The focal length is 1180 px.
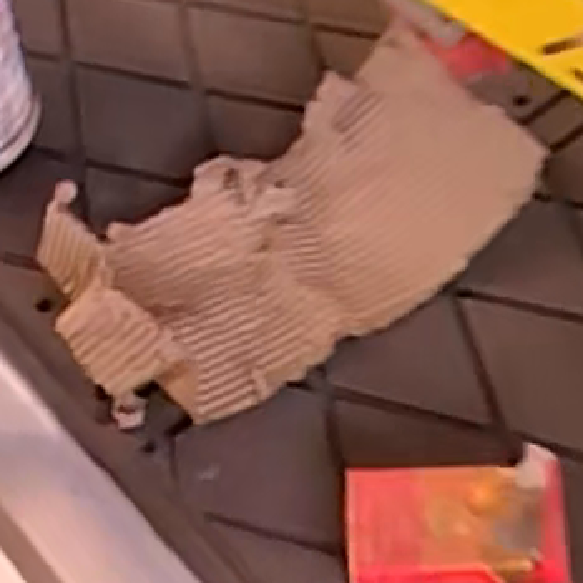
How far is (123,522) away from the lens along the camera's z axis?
2.093 ft

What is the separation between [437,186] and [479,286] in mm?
65

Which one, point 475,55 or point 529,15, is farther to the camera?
point 475,55

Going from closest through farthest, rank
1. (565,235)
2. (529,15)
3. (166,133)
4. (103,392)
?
1. (529,15)
2. (103,392)
3. (565,235)
4. (166,133)

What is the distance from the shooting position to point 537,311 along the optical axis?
69.8cm

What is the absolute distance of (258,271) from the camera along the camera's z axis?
0.710 m

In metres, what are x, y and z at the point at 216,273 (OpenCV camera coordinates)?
(-0.045, -0.011, 0.711)

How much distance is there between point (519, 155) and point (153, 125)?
0.931ft

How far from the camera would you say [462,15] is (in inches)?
20.39

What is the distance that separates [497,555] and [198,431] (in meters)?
0.174

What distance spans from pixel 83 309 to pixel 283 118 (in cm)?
23.2

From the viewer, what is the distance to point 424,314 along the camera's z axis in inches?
27.39

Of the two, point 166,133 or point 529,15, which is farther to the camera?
point 166,133

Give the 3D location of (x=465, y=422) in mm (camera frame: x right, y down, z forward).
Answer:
(96, 71, 658)

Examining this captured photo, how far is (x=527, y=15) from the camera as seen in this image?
485 mm

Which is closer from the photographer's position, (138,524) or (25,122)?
(138,524)

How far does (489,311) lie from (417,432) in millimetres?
100

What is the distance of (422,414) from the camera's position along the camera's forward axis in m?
0.662

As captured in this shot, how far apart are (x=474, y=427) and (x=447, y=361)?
45mm

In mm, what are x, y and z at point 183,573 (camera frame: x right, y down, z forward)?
(-55, 143, 620)

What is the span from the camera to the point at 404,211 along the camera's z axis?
711mm

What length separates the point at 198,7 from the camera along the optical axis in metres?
0.875

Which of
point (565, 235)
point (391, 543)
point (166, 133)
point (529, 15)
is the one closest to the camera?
point (529, 15)
